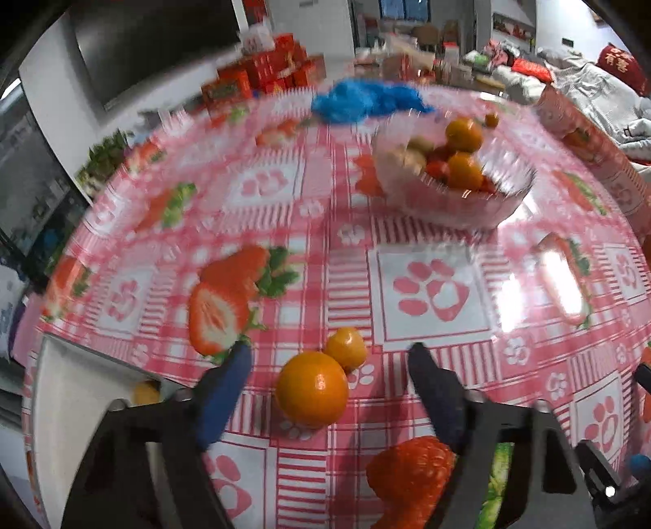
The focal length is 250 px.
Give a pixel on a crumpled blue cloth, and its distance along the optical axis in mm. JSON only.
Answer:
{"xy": [366, 100], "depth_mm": 271}

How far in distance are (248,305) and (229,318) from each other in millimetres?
15

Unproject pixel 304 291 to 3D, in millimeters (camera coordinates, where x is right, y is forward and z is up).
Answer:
(-15, 154, -8)

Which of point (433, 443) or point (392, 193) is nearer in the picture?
point (433, 443)

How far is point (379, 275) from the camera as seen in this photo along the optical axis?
0.500 ft

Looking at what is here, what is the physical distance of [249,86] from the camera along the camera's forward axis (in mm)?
1364

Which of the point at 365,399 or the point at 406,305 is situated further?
the point at 406,305

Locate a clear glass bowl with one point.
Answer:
(456,191)

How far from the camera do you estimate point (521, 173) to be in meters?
0.133

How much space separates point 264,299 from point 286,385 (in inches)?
2.75

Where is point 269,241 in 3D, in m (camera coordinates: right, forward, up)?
(-0.043, 0.180, 0.027)

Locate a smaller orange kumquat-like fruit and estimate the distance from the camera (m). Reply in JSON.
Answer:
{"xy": [346, 349], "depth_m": 0.115}

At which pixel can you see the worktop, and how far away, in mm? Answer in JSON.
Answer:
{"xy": [427, 285], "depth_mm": 145}

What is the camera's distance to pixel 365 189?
198 mm

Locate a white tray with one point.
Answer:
[69,391]

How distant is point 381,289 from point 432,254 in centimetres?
4.5

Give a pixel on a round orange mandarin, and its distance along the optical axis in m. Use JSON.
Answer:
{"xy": [312, 389], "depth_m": 0.093}

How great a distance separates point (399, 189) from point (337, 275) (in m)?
0.070

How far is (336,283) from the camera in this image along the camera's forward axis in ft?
0.504

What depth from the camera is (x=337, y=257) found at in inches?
6.45

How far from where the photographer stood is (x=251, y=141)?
283mm

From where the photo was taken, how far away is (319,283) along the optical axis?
0.155 meters
